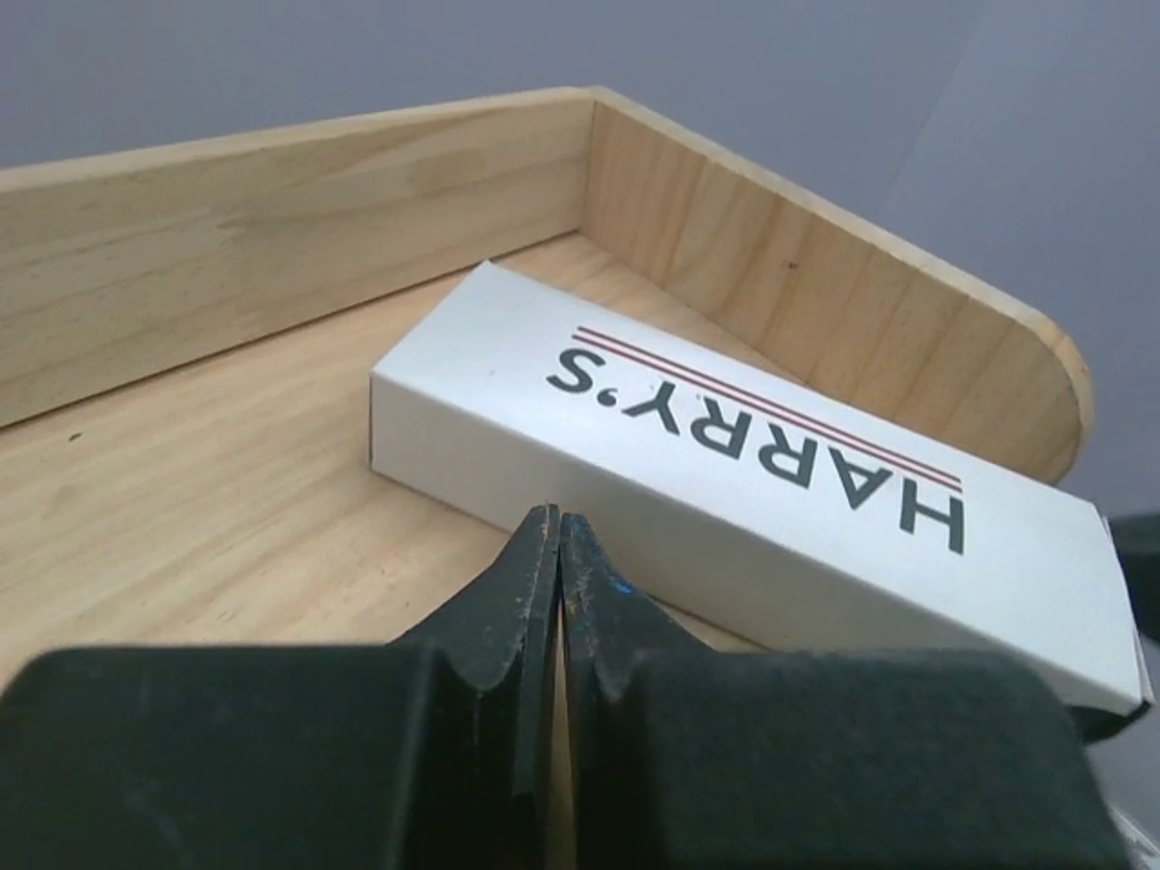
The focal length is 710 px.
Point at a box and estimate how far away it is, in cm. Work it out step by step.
Position in the image: (771, 508)
Edges: (387, 356), (1141, 661)
Size in the image = √((1141 - 387)² + (661 - 356)²) = 813 px
Real size ≈ 16.5 cm
Depth = focal length · real size / size in the image = 710 · 16.5 / 813 = 14.4 cm
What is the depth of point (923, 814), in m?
0.029
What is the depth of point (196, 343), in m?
0.185
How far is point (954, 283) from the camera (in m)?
0.199
